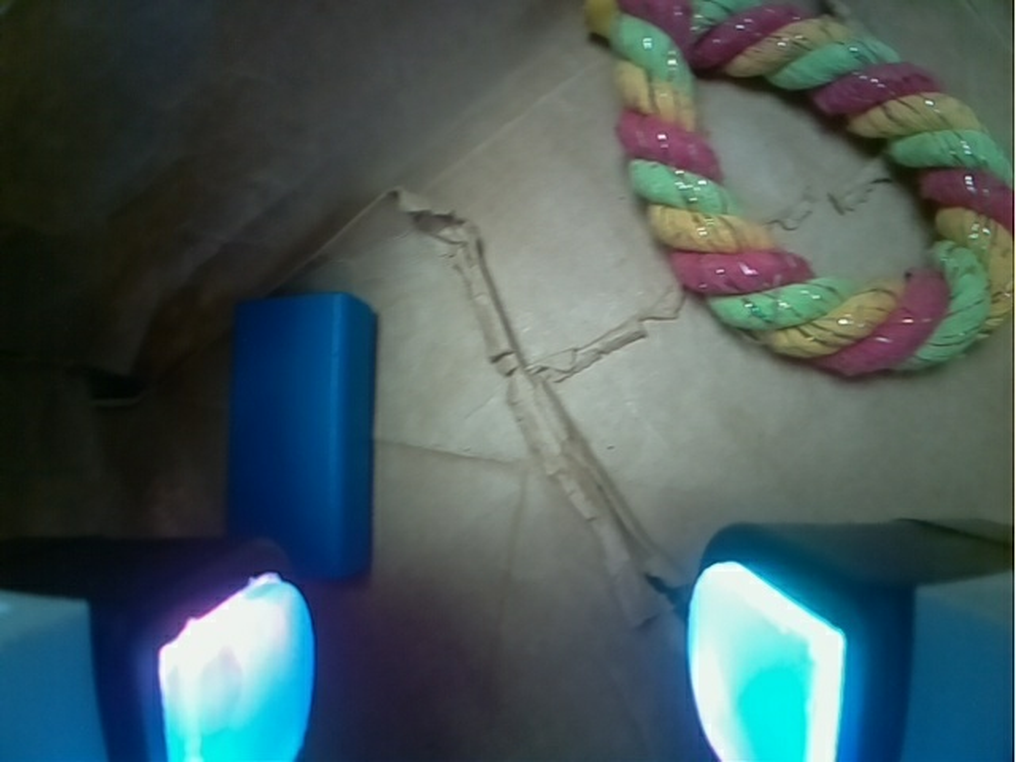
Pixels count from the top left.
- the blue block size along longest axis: 6.2 cm
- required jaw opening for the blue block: 3.3 cm
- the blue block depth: 11.7 cm
